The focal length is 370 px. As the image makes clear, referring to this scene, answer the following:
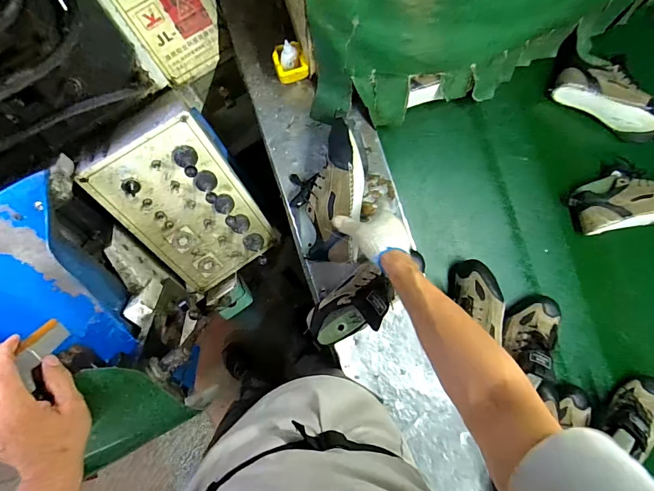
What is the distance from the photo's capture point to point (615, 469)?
231 mm

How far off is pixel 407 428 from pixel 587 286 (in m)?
0.633

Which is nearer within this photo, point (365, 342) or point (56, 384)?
point (56, 384)

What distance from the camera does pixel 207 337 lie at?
4.603 feet

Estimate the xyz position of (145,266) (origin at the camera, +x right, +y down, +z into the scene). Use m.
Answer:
(-0.366, 0.043, 0.777)

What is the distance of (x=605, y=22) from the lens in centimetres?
80.9

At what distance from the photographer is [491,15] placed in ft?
2.183

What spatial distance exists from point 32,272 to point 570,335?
106.7 cm

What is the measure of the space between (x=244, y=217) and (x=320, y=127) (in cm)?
25.1

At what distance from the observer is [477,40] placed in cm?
70.5

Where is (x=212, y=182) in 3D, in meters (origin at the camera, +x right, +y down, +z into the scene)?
(-0.216, -0.121, 0.724)

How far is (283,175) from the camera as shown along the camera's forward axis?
2.551ft

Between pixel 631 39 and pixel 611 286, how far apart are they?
2.001 ft

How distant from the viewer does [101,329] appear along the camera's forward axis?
28.96 inches

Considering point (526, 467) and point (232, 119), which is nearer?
point (526, 467)

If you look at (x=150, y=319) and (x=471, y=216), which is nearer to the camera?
(x=150, y=319)

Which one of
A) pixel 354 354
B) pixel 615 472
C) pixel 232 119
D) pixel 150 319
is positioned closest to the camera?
pixel 615 472

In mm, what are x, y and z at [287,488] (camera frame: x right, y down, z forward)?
(-33, 209, 322)

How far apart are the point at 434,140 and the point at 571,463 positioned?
2.226 feet

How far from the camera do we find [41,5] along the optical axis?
25.13 inches

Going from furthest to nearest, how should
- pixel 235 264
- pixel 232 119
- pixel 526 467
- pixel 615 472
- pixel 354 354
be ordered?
pixel 232 119 → pixel 235 264 → pixel 354 354 → pixel 526 467 → pixel 615 472

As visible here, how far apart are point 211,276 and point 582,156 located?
883 millimetres

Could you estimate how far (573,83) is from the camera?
2.618 feet
